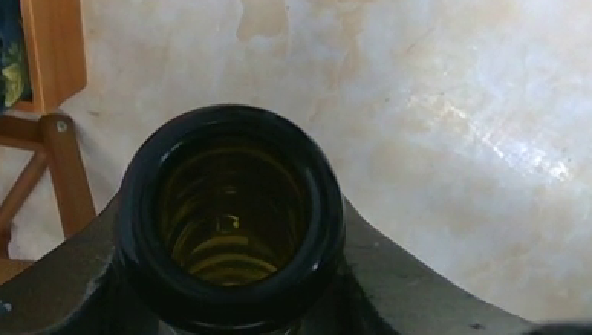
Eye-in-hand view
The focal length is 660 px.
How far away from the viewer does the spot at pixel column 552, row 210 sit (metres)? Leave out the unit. 0.367
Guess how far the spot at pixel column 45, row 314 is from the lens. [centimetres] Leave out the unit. 7.1
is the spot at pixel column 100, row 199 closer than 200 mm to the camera no
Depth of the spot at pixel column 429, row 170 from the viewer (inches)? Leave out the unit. 14.7
